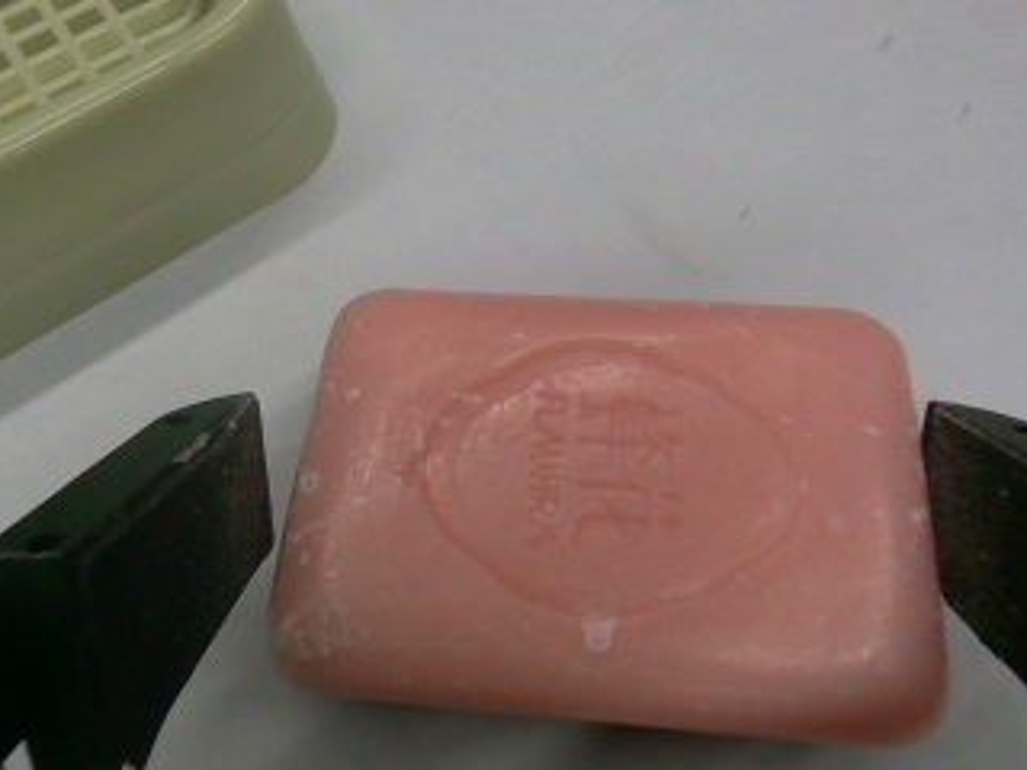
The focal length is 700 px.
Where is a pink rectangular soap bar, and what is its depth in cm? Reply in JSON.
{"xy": [608, 537], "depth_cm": 7.9}
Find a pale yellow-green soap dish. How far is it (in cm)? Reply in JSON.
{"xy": [69, 133], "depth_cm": 10.5}
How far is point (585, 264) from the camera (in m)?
0.13
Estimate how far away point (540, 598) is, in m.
0.08
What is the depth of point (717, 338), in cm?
8.9
